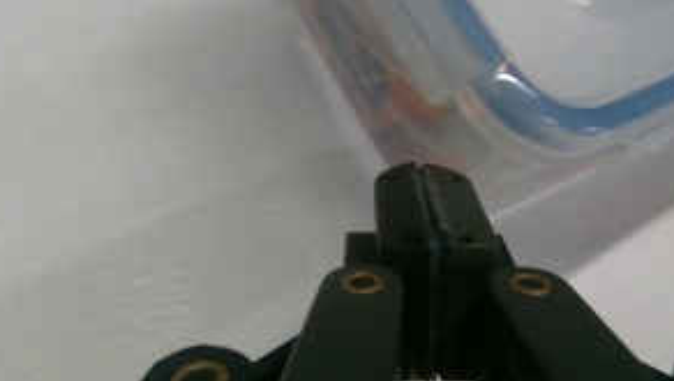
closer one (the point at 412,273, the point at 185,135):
The point at 412,273.
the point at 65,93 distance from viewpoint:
5.6 in.
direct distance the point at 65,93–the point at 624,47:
7.7 in.
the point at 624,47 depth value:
7.6 in.
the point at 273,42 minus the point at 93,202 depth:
1.2 in.
